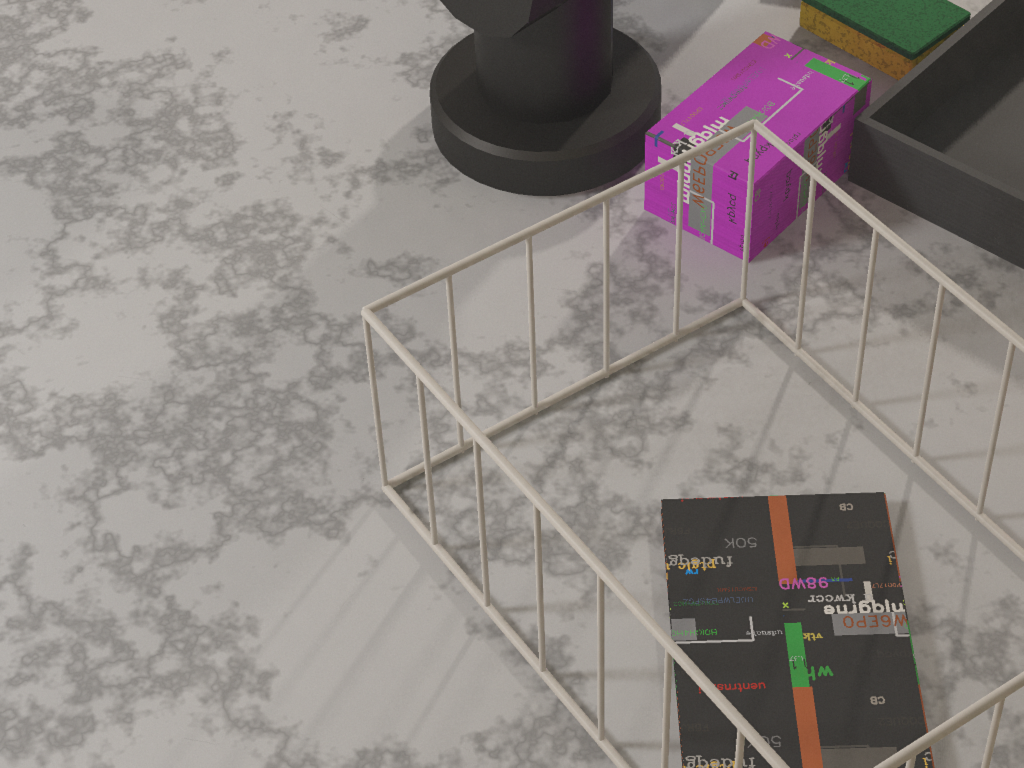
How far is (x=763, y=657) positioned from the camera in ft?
3.404

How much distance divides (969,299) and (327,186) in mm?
442

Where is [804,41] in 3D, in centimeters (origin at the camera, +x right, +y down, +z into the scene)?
(19.1, -22.3, 138.5)

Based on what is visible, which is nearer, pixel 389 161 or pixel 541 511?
pixel 541 511

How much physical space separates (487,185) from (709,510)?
0.950ft

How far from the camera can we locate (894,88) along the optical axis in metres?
1.273

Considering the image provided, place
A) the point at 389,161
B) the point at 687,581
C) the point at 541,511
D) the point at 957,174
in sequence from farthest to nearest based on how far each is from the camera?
1. the point at 389,161
2. the point at 957,174
3. the point at 687,581
4. the point at 541,511

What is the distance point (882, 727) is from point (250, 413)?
38.9 centimetres

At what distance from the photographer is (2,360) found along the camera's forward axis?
3.962 feet

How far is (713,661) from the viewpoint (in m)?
1.037

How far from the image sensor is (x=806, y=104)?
1.245 m

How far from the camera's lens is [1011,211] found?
1.212m

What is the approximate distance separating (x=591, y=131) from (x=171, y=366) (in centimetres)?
28.9

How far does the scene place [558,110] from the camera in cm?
127.6

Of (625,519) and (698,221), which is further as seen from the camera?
(698,221)

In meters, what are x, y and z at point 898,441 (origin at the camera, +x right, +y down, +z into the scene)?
(0.207, 0.031, 1.136)

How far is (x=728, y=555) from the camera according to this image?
1.082 m

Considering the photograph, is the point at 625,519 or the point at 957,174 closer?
the point at 625,519

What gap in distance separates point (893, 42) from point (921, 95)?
5.5 centimetres

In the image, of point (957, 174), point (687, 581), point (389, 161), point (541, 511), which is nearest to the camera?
point (541, 511)

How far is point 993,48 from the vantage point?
1.352m

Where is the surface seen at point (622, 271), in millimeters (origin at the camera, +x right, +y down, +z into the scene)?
(65, -66, 1241)

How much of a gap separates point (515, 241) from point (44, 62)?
1.556 ft
